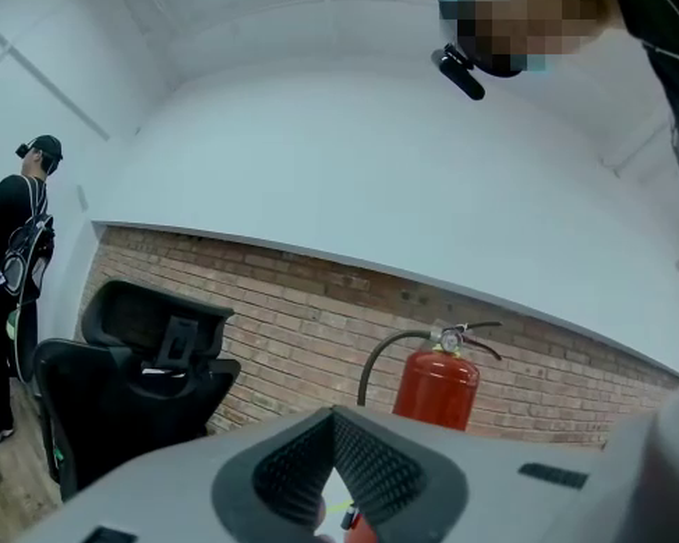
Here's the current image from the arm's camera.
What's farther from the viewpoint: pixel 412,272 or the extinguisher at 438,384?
Pixel 412,272
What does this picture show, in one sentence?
It shows a gripper in a room with a red fire extinguisher, a black office chair and people wearing gear on their heads.
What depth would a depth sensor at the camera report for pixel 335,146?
0.922m
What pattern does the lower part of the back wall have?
A brick pattern
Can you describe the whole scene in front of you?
My gripper is at the bottom of the view, with a red fire extinguisher just beyond it and a black office chair to the left. Behind them is a wall with brick on its lower part and plain white above. A person in dark clothes and a cap stands at the far left, and part of another person shows at the top right.
